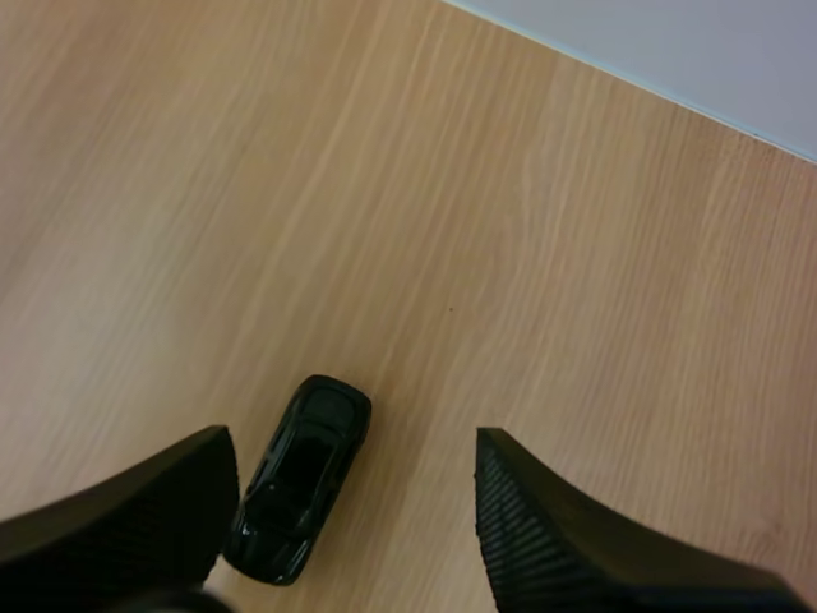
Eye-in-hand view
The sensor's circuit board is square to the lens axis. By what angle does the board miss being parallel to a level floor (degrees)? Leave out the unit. 12
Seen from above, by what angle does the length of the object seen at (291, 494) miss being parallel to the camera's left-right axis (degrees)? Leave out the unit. 64
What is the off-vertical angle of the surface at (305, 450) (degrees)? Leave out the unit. 89
